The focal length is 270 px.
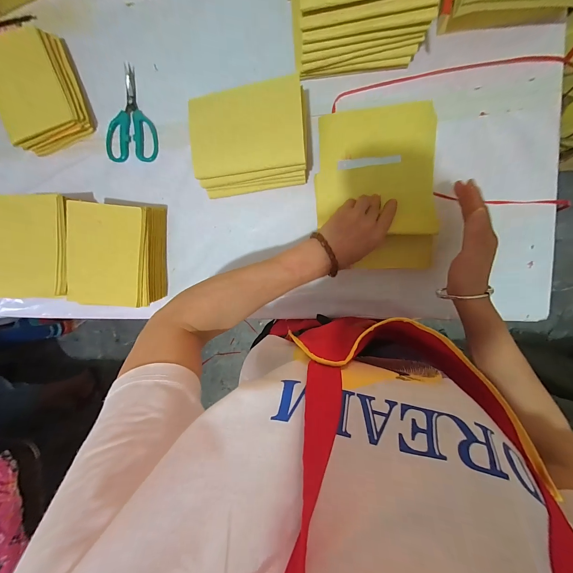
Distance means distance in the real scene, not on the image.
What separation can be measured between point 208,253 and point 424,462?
414mm

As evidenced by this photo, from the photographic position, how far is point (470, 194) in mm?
319

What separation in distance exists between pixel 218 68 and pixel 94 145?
266mm

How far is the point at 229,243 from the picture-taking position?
0.466 metres

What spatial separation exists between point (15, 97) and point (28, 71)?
0.046m

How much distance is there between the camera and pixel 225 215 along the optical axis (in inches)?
18.28

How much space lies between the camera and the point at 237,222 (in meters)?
0.465

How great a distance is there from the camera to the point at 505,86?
0.394 metres

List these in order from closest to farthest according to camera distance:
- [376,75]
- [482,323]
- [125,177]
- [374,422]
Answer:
[374,422] < [482,323] < [376,75] < [125,177]

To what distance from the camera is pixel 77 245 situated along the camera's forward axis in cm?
42.2

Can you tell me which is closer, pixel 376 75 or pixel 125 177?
pixel 376 75

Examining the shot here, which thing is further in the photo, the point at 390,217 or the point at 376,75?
the point at 376,75

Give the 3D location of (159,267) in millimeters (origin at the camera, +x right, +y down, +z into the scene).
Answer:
(-219, -32, 460)

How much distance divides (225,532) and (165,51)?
64.4cm

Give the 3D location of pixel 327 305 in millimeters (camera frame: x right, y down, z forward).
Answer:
(75, 34, 489)

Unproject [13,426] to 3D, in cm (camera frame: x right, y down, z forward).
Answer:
(-122.3, 62.7, 118.2)

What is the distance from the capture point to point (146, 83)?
46.3 centimetres

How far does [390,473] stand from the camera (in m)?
0.155

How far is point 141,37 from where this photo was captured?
461 millimetres

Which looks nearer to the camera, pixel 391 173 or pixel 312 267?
pixel 312 267

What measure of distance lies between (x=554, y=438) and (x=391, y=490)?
0.238 meters

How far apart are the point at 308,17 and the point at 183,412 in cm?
46.7

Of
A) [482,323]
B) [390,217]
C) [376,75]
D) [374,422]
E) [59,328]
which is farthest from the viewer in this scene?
[59,328]
